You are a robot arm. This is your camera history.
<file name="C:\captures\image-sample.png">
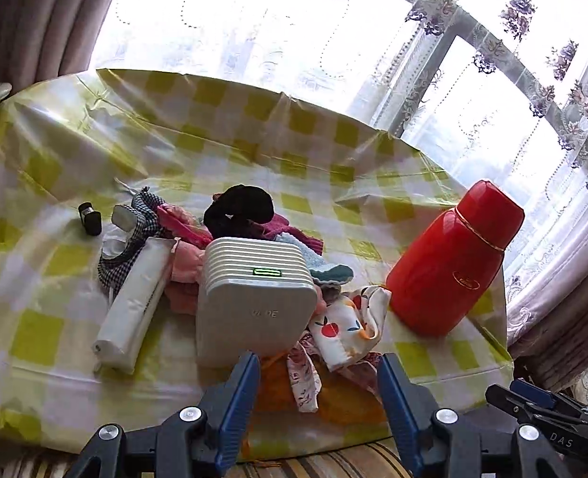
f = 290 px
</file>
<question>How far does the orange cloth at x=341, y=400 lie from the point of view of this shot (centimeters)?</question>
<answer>approx. 24 centimetres</answer>
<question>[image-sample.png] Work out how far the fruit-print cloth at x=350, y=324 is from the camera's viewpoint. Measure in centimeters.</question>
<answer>approx. 26 centimetres</answer>
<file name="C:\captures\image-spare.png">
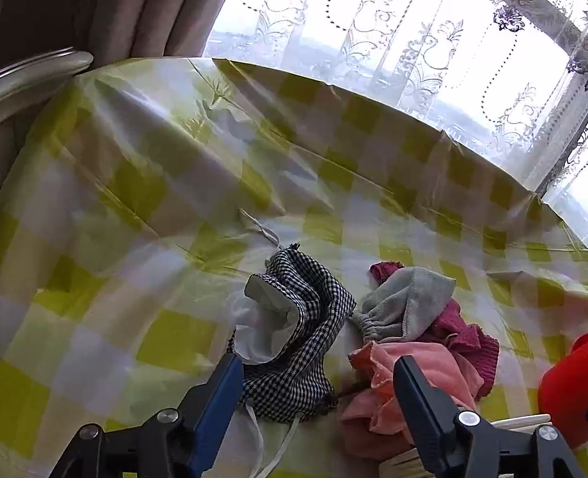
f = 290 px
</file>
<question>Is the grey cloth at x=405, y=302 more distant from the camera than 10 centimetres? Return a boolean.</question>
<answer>true</answer>
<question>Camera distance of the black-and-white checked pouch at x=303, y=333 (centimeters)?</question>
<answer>approx. 21 centimetres</answer>
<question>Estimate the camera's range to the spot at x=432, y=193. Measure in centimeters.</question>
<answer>approx. 48 centimetres</answer>
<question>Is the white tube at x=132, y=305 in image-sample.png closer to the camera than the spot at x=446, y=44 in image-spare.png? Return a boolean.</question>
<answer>true</answer>
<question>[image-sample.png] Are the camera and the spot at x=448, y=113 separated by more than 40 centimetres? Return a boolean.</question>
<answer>true</answer>
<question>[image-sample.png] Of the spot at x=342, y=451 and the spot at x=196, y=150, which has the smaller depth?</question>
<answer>the spot at x=342, y=451</answer>
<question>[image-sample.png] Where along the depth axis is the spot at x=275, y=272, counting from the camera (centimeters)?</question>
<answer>approx. 21 centimetres</answer>
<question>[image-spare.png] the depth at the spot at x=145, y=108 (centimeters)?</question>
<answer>approx. 23 centimetres</answer>
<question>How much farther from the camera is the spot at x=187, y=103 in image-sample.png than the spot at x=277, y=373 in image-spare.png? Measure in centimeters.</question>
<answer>34 centimetres</answer>
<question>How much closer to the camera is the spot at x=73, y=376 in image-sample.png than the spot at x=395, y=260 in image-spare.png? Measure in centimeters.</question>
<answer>21 centimetres</answer>
